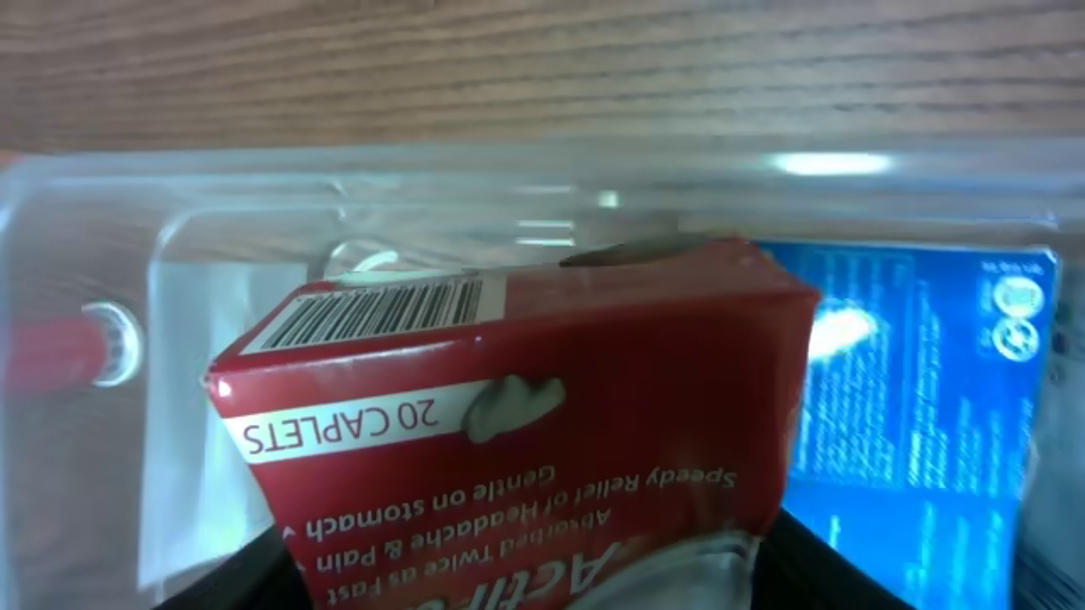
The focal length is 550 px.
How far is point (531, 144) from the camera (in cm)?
18.3
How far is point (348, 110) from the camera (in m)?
0.198
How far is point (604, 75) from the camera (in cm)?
17.6
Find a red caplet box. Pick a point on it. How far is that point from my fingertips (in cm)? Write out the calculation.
Where the fingertips would meet: pixel (536, 504), depth: about 9.5 cm
Red caplet box: pixel (543, 424), depth: about 6.4 cm
Forward = object depth - fingertip depth = 6.4 - 9.5 = -3.1 cm
Right of the fingertips: about 0.1 cm
Down from the fingertips: about -2.1 cm
Straight-line distance = sqrt(forward^2 + right^2 + down^2) = sqrt((-3.1)^2 + 0.1^2 + (-2.1)^2) = 3.7 cm
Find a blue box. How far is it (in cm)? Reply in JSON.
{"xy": [916, 390], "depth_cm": 12.7}
